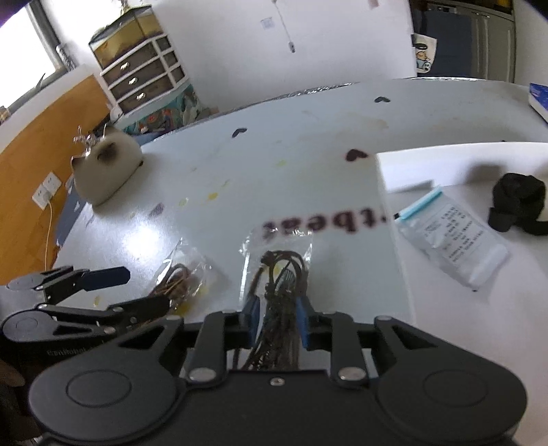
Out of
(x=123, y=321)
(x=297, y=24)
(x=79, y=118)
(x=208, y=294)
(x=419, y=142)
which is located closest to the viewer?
(x=123, y=321)

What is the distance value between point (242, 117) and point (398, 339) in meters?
0.485

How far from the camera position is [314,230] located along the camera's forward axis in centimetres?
24.5

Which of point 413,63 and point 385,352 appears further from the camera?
point 413,63

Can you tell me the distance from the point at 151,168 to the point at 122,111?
919 mm

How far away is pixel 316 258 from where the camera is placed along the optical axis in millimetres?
226

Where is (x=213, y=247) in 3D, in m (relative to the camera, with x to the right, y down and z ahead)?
(-0.072, 0.010, 0.271)

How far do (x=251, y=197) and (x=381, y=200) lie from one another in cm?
15.1

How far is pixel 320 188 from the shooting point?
277 millimetres

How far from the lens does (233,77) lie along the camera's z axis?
1.101m

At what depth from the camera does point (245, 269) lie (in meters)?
0.241

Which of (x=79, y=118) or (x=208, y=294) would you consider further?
(x=79, y=118)

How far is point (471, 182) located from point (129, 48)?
1311mm

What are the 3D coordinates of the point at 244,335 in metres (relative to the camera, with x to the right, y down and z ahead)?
(-0.014, 0.037, 0.092)

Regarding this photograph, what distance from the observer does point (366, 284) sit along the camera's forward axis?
0.643 feet

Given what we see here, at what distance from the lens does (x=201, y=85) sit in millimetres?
1138

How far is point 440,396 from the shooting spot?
4.1 centimetres

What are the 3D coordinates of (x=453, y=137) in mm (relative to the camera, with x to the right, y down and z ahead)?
(237, -137, 267)

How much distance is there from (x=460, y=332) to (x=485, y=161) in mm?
176

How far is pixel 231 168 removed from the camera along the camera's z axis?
356 mm

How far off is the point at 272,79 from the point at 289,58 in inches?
5.77

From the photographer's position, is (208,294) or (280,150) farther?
(280,150)

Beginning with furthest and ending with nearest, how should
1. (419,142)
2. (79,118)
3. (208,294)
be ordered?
(79,118) → (419,142) → (208,294)
